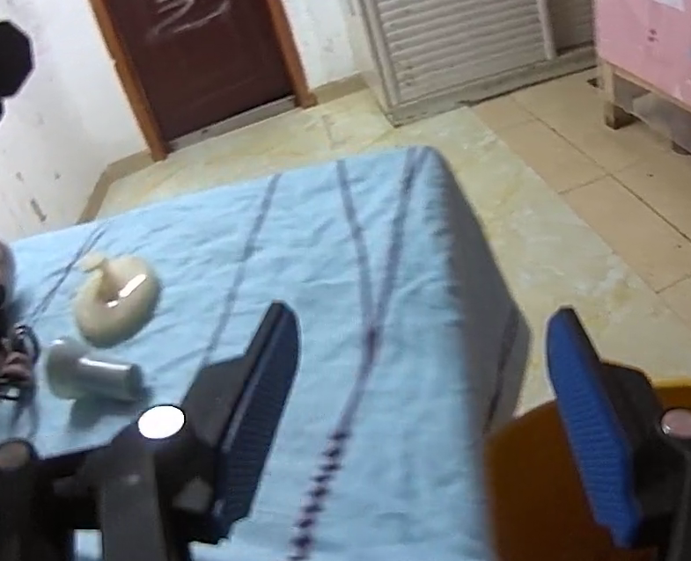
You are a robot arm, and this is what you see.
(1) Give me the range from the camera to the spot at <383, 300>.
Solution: 248 millimeters, roughly.
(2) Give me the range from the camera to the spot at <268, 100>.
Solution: 2660 millimeters, roughly.
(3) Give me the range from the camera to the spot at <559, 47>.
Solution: 2056 millimeters, roughly.
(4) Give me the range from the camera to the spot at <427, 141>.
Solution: 1977 millimeters, roughly.
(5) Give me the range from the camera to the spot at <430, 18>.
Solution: 1892 millimeters, roughly.
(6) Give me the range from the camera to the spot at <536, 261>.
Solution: 1318 millimeters, roughly.
